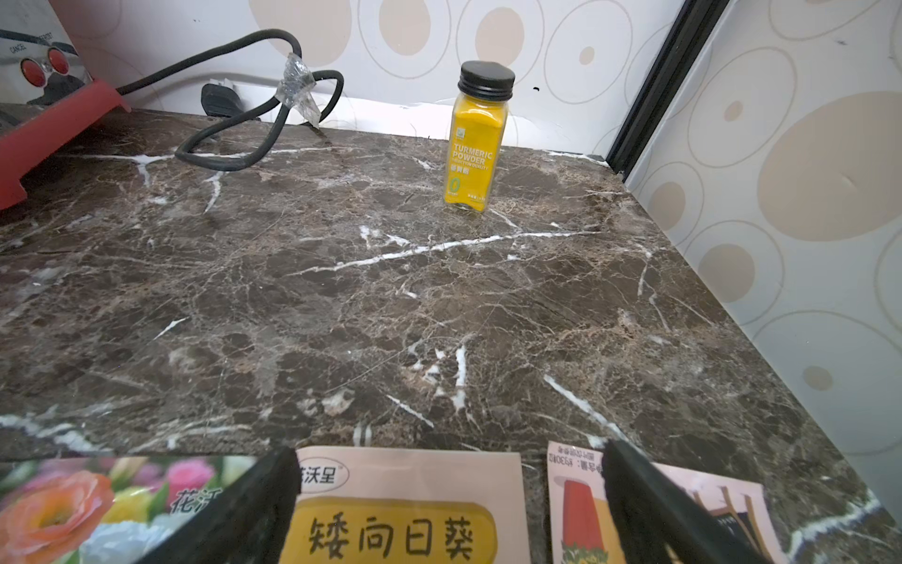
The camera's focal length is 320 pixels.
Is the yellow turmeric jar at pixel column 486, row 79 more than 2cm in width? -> yes
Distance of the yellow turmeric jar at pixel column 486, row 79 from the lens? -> approx. 22.7cm
